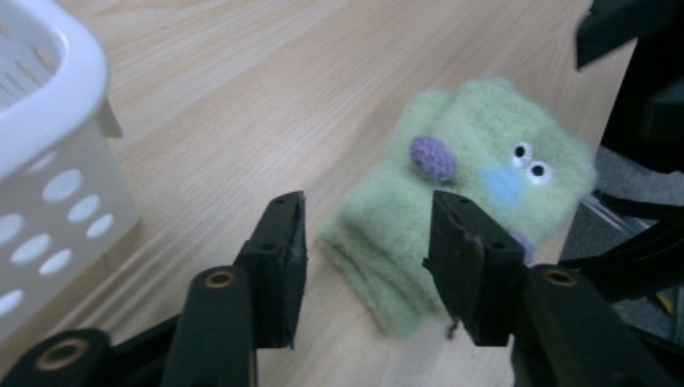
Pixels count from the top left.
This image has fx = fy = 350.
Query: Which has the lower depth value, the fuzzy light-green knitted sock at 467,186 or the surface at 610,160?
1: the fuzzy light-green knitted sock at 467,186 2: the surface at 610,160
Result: 1
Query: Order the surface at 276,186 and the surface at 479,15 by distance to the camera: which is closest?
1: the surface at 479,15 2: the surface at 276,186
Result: 2
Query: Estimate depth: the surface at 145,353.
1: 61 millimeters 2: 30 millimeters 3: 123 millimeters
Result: 1
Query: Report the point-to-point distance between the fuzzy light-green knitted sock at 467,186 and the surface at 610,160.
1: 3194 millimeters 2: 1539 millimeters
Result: 2
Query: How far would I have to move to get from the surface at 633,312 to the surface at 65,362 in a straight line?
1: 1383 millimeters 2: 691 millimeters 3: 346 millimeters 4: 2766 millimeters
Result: 1
